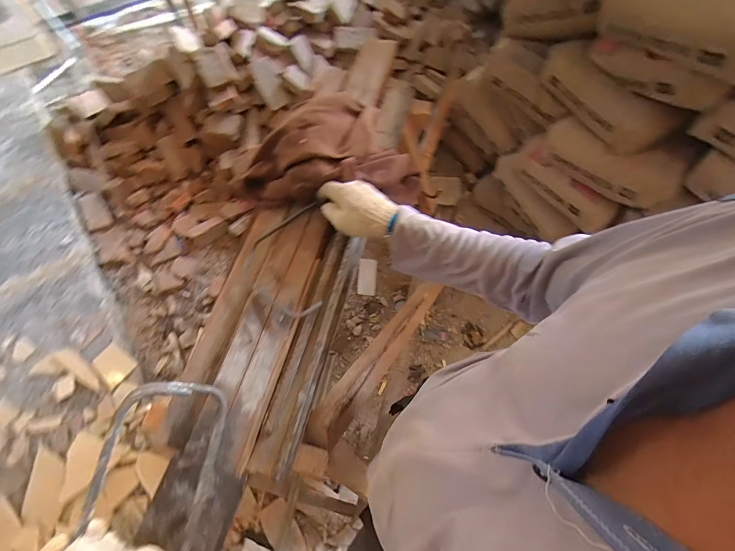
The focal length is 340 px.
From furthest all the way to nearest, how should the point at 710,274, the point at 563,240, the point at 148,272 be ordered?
1. the point at 148,272
2. the point at 563,240
3. the point at 710,274

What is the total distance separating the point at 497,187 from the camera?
55.55 inches

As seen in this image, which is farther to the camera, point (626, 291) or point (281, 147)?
point (281, 147)

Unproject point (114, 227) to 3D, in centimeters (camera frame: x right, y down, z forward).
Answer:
(-107.9, -20.4, 145.9)

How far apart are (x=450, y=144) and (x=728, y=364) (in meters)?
1.565

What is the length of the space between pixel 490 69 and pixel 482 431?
1.137 metres

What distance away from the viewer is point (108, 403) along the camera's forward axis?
1177mm

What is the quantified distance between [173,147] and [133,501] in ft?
4.546

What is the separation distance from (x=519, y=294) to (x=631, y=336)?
24.5 cm

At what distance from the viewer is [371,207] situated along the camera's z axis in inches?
19.55

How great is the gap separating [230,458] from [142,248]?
4.189 ft

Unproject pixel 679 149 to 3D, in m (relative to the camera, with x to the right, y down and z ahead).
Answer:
(0.736, -0.298, 0.807)

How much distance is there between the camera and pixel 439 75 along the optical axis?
5.205 feet

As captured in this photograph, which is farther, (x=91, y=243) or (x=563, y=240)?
(x=91, y=243)

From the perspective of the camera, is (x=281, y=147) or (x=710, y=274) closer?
(x=710, y=274)

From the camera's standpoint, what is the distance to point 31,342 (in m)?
1.240

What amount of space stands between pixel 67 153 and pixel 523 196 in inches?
77.15

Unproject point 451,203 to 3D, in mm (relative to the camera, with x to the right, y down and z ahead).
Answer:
(389, -333, 1583)

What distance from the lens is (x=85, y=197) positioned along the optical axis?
149.0 cm

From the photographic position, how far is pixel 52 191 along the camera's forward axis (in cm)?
149.0

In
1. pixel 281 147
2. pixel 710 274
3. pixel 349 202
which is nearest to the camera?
pixel 710 274

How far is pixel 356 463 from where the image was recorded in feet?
2.503

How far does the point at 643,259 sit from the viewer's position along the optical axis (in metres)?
0.243
